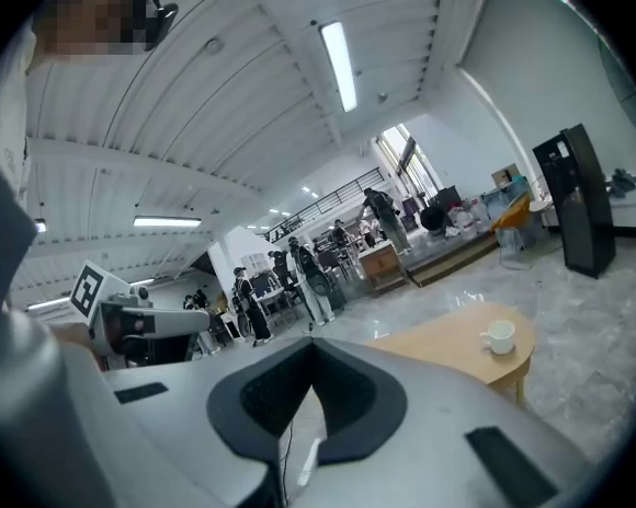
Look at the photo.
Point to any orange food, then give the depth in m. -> No orange food visible.
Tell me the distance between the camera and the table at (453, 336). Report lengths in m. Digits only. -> 0.60
